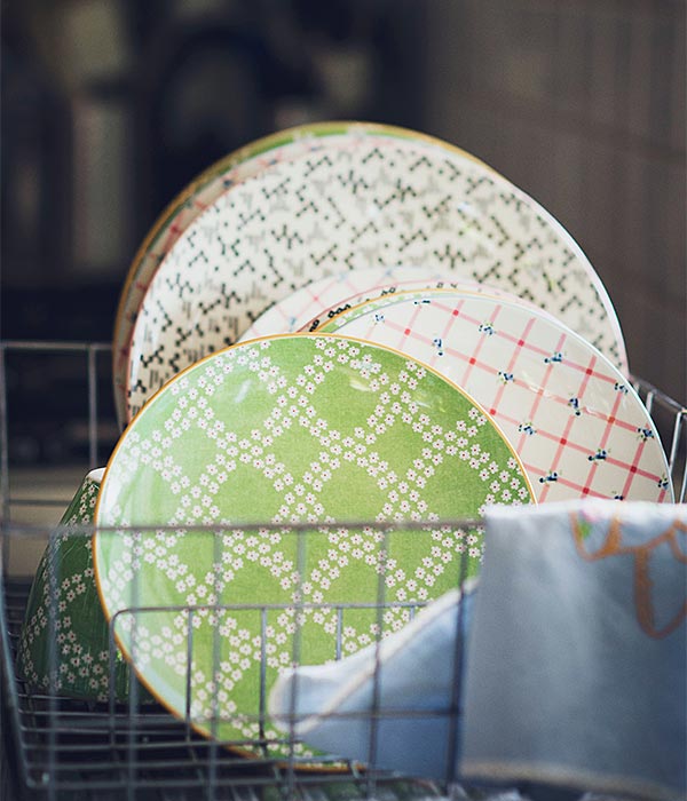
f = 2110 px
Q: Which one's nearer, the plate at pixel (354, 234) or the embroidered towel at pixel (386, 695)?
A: embroidered towel
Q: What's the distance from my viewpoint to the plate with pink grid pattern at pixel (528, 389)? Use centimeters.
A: 103.6
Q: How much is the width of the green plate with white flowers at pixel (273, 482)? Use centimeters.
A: 18.9
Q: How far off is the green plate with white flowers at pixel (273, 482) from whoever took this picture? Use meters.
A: 0.948
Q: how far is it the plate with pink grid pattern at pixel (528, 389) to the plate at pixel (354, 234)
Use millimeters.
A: 164
